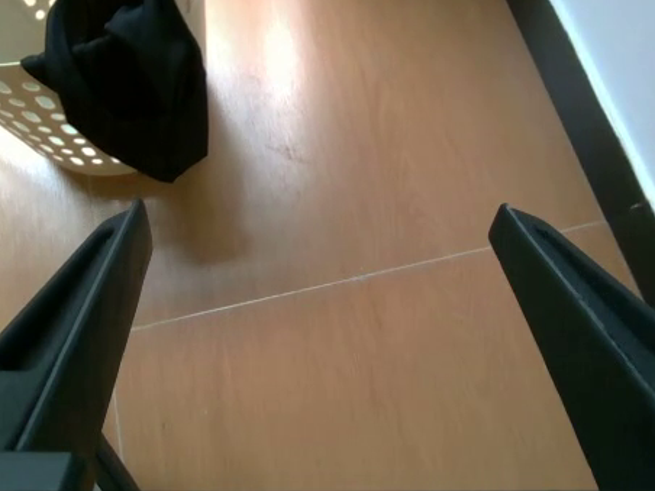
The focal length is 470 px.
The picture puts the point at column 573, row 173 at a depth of 741mm.
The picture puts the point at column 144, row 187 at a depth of 672mm.
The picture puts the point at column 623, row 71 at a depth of 614mm.
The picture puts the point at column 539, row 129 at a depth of 757mm.
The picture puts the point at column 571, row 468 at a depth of 632mm.
